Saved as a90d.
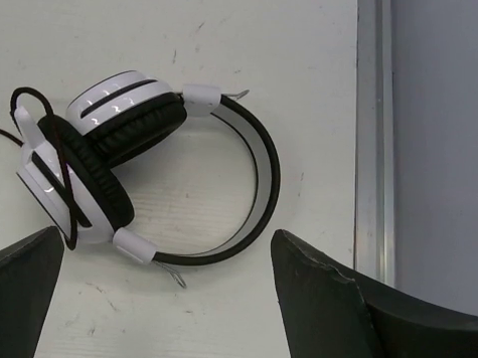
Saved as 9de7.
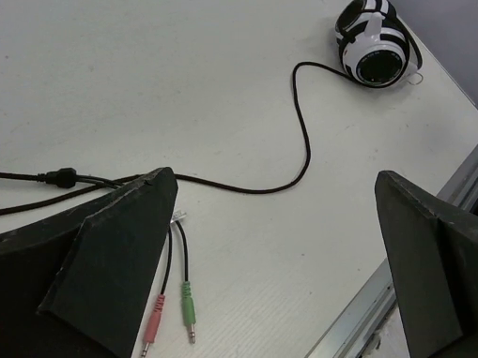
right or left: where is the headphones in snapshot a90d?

left

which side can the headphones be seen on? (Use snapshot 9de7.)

right

